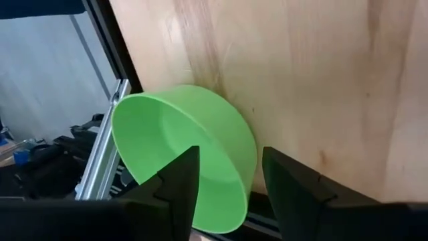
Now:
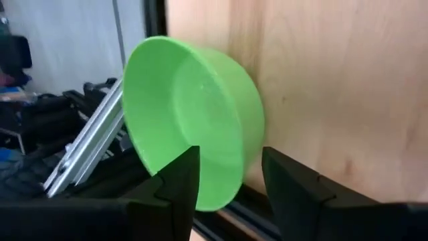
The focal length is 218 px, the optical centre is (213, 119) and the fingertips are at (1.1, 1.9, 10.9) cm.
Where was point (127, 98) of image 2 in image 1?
[118, 140]
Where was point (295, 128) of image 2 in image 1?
[272, 132]
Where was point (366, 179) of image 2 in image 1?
[340, 165]
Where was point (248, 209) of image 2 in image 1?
[253, 212]
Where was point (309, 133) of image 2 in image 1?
[284, 134]
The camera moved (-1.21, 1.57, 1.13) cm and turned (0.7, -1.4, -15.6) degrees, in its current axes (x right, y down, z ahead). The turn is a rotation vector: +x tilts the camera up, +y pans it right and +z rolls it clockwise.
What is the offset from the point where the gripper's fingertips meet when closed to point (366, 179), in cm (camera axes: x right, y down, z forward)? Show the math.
In image 1: (340, 165)
Lens distortion: small
Corrected for the turn = (340, 165) rotated by (-0.7, 1.4, 15.6) degrees = (330, 202)
Disparity in x = 330 − 366 = -36 px
Pixels from centre = 330 − 213 = 117 px
Depth = (focal length × move right − pixels from centre × move ahead) ÷ disparity = (218 × (-1.21) − 117 × 1.13) ÷ (-36) = (-263.78 − 132.21) ÷ (-36) = -395.99 ÷ (-36) = 11.0 cm
Right of the camera ≈ 7.9 cm
Down from the camera ≈ 3.1 cm
From the fingertips = (right, down, depth) − fingertips = (7.9, 3.1, 11.0) − (1.1, 1.9, 10.9) = (6.8, 1.2, 0.1) cm
Between the fingers? no
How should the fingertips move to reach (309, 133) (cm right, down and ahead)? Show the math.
In image 1: (284, 134)
Lens distortion: small
Corrected for the turn = (284, 134) rotated by (-0.7, 1.4, 15.6) degrees = (283, 156)
Disparity in x = 283 − 309 = -26 px
Pixels from centre = 283 − 213 = 70 px
Depth = (focal length × move right − pixels from centre × move ahead) ÷ disparity = (218 × (-1.21) − 70 × 1.13) ÷ (-26) = (-263.78 − 79.1) ÷ (-26) = -342.88 ÷ (-26) = 13.2 cm
Right of the camera = (x − centre x) × depth ÷ focal length = (309 − 213) × 13.2 ÷ 218 = 5.8 cm
Down from the camera = (y − centre y) × depth ÷ focal length = (133 − 119) × 13.2 ÷ 218 = 0.8 cm
From the fingertips = (right, down, depth) − fingertips = (5.8, 0.8, 13.2) − (1.1, 1.9, 10.9) = (4.7, -1.1, 2.3) cm
Between the fingers? no
